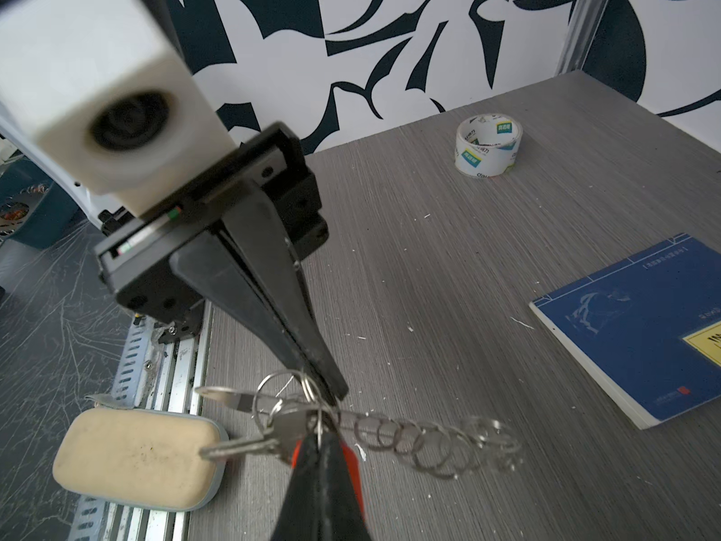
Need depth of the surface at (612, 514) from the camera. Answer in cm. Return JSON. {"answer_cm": 25.9}
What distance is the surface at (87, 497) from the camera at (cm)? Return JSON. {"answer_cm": 28.4}
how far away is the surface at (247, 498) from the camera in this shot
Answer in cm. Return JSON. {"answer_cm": 27.7}
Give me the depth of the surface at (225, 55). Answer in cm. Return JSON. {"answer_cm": 52.6}
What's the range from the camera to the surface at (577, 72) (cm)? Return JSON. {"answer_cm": 62.8}
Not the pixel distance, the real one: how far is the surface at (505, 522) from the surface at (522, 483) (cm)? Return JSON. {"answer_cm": 3.2}
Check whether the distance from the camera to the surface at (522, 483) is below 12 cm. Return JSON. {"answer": false}
